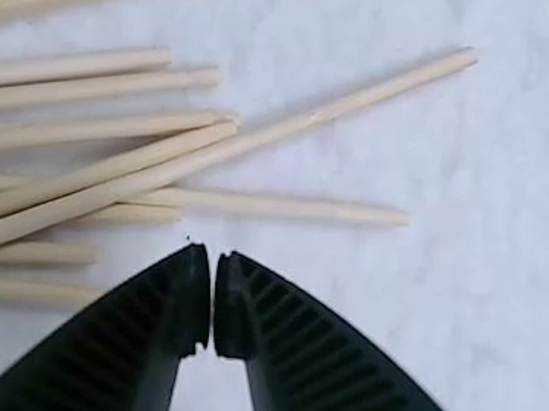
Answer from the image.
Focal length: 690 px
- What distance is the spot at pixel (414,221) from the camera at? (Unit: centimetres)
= 19.1
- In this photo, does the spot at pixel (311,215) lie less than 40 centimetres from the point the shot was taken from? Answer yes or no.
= yes
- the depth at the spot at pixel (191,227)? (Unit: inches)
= 7.1
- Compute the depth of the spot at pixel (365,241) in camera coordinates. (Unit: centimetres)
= 18.8
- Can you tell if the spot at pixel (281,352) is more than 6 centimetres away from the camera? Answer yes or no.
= yes
